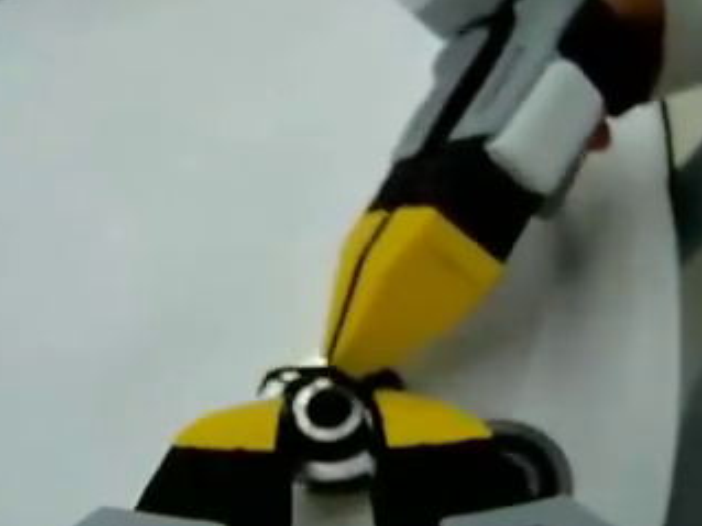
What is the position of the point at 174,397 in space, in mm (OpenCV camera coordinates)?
(-61, 49, 153)

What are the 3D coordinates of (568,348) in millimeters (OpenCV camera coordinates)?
(81, 34, 160)

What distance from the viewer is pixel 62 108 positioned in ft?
0.972

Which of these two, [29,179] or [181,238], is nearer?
[181,238]

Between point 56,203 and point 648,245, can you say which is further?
point 56,203

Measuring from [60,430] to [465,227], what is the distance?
0.503 ft

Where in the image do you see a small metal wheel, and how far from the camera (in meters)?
(328,414), 0.129 meters

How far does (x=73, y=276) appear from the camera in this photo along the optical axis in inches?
7.44

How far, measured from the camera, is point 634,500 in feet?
0.392

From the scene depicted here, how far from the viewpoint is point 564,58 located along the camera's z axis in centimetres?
10.3

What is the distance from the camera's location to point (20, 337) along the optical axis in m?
0.165

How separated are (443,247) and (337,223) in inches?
3.98

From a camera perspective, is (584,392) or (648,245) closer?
(584,392)

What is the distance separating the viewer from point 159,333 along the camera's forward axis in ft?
0.560

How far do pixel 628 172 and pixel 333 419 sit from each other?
20.5cm

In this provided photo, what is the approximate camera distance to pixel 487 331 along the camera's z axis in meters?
0.168

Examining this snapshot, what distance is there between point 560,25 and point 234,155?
185 millimetres

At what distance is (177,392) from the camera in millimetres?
154
